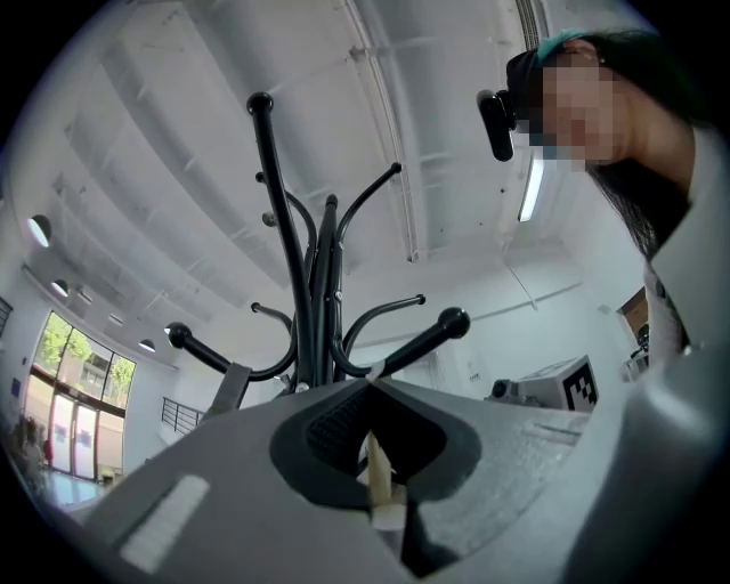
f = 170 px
depth of pixel column 261, row 388
(in feet)
Pixel column 261, row 388 sits about 8.7 feet away.

Does pixel column 351, row 269 sit beyond the 20 feet mark from the camera? Yes or no?
No

Is the separation between pixel column 494, row 228 and the camera under 20 feet? Yes or no?
Yes

Which of pixel column 372, row 134 or pixel column 519, row 334 is the shorter distance from the camera?
Pixel column 372, row 134.

distance from camera to pixel column 522, row 323 (feet)?
6.4 feet or so.

